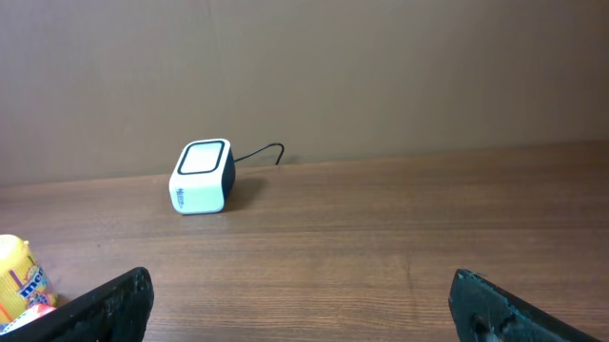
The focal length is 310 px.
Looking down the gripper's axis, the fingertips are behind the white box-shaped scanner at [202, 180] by 364 millimeters.
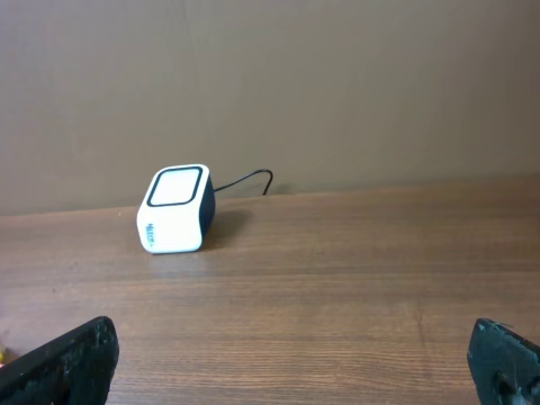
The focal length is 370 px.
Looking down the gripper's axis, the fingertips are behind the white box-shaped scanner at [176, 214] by 364 millimeters.
